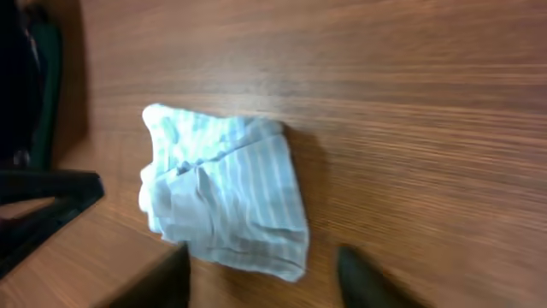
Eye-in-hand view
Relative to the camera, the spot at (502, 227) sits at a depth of 5.6 inches.
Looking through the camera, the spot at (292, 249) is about 7.5 inches away.
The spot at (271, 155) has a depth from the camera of 7.5 inches.
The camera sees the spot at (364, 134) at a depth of 7.1 inches.
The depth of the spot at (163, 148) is 10.6 inches.
